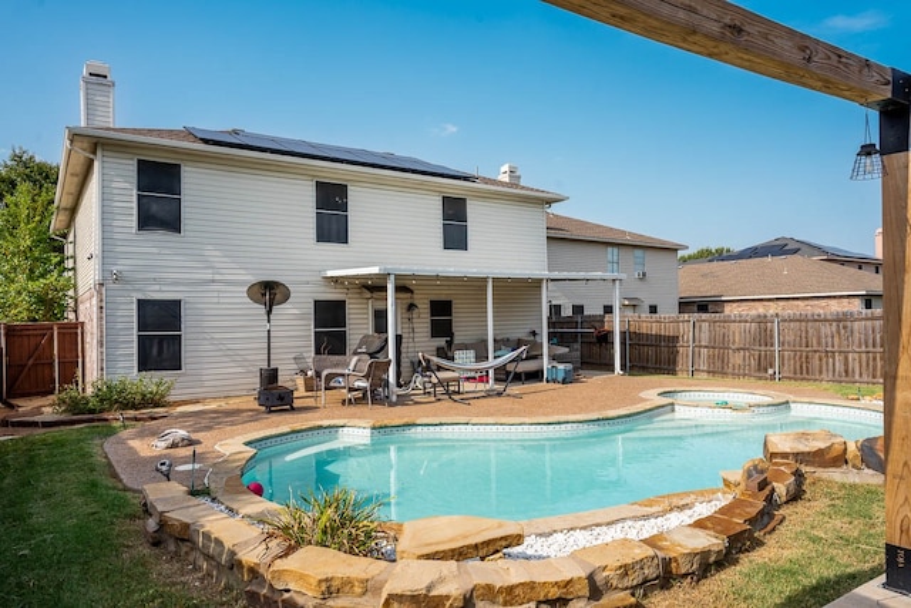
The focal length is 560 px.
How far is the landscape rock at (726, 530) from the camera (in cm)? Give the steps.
Endpoints: (699, 518), (744, 546)
Physical size ≈ 33.2 cm
Size in the image = √((744 − 699)² + (546 − 518)²) = 53 px
Distance = focal length × physical size ÷ size in the image = 560 × 33.2 ÷ 53 = 350.8 cm
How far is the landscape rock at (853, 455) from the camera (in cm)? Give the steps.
Endpoints: (851, 441), (855, 469)
Physical size ≈ 26.1 cm
Size in the image = √((855 − 851)² + (469 − 441)²) = 28 px
Distance = focal length × physical size ÷ size in the image = 560 × 26.1 ÷ 28 = 522.0 cm
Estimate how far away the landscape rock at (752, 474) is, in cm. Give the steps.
Endpoints: (754, 458), (754, 491)
Physical size ≈ 28.6 cm
Size in the image = 491 − 458 = 33 px
Distance = focal length × physical size ÷ size in the image = 560 × 28.6 ÷ 33 = 485.3 cm
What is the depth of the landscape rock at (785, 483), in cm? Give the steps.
Endpoints: (780, 467), (780, 504)
Physical size ≈ 30.5 cm
Size in the image = 504 − 467 = 37 px
Distance = focal length × physical size ÷ size in the image = 560 × 30.5 ÷ 37 = 461.6 cm
